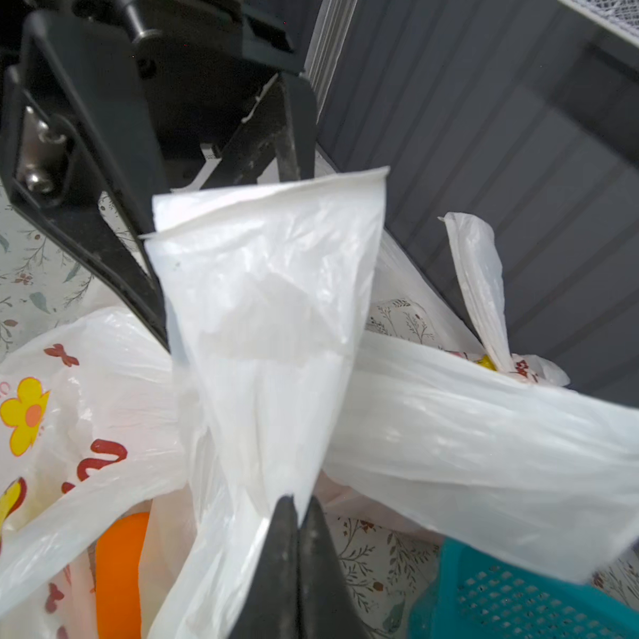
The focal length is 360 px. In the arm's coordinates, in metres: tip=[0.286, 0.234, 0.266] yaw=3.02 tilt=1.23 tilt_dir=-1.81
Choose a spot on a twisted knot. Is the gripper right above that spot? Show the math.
Twisted knot: pixel (502, 359)
Where the gripper would land: (193, 612)
Gap right in the picture ≈ 0.209 m
Gap up in the picture ≈ 0.156 m
Picture right, in the arm's axes = (cos(yaw), sin(yaw)) = (cos(3.02), sin(3.02)) = (-0.993, 0.121)
Picture up, in the arm's axes = (-sin(yaw), cos(yaw)) = (-0.121, -0.993)
Move = gap right × picture right + gap up × picture up = 0.209 × (-0.993, 0.121) + 0.156 × (-0.121, -0.993) = (-0.226, -0.130) m
New position = tip + move = (0.286, 0.234) + (-0.226, -0.130) = (0.060, 0.104) m
Distance to move = √((-0.226)² + (-0.130)²) = 0.261 m
Lined up (within 0.02 m)? 0.261 ≥ 0.02, so no
